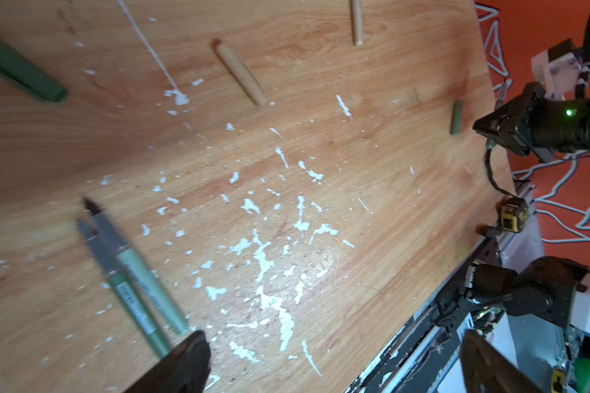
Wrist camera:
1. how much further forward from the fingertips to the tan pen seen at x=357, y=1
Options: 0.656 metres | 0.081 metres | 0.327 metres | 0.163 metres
0.327 metres
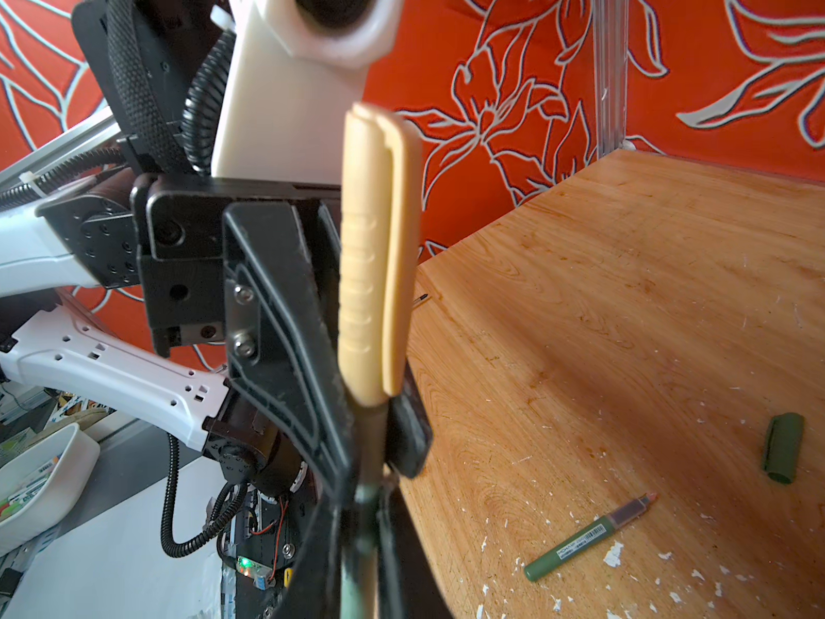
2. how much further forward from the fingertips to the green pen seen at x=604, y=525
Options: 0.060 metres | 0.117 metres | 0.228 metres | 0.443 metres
0.117 metres
